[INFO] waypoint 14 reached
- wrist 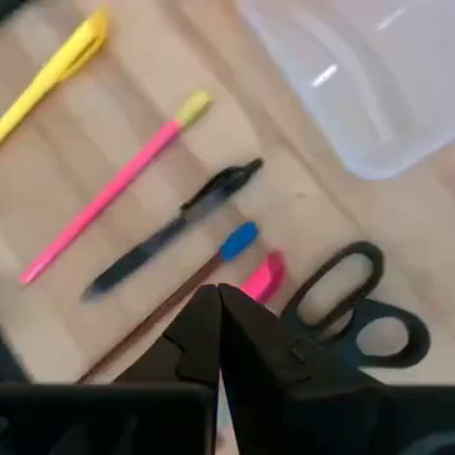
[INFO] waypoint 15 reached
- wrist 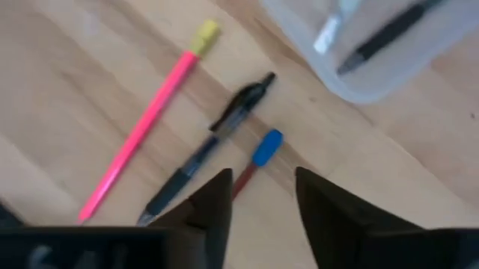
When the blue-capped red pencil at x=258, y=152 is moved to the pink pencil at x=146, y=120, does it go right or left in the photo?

left

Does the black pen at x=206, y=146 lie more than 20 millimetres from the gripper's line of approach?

yes

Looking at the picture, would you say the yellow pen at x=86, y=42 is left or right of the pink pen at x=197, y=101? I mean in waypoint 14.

left

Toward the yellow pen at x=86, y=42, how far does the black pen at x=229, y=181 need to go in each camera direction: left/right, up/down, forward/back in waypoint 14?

left 87 millimetres, up 90 millimetres, forward 17 millimetres

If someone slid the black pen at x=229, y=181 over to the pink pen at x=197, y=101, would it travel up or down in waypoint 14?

up

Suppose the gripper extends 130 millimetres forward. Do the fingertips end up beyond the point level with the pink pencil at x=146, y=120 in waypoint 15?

yes

